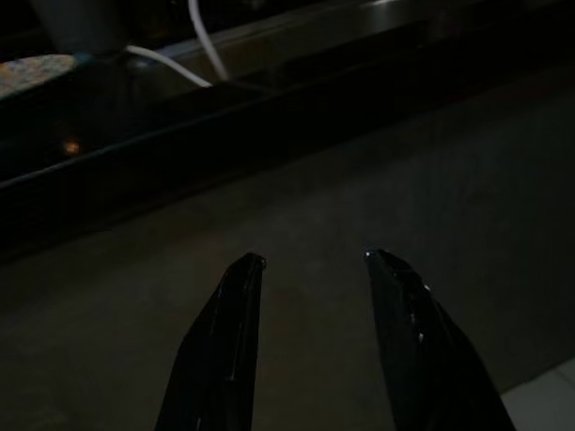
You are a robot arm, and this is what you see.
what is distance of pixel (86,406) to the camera 0.366 metres or so.
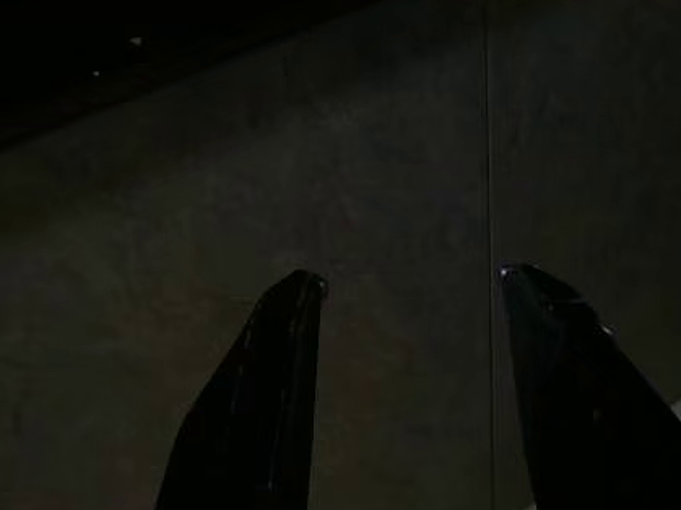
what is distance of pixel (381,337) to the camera 0.440 metres or so.
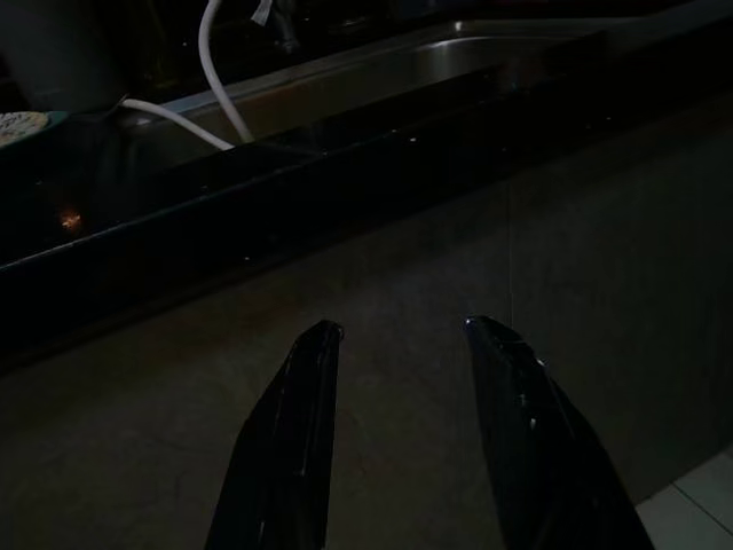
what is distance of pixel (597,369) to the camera 0.493 metres or so.
